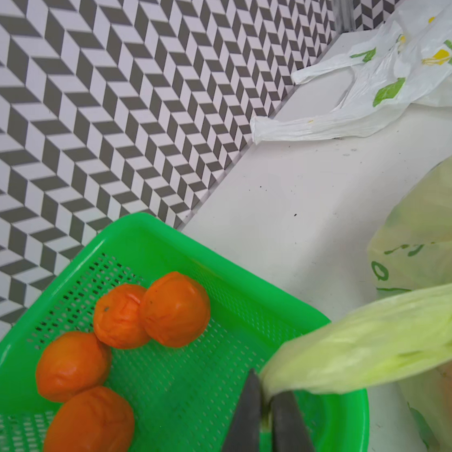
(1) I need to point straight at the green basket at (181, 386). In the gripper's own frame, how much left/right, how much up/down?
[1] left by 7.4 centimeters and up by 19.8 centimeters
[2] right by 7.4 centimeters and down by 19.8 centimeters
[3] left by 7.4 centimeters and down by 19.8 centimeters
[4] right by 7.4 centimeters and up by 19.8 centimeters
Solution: 3
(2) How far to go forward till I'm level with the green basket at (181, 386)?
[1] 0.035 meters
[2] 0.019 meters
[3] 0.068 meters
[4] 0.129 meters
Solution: 4
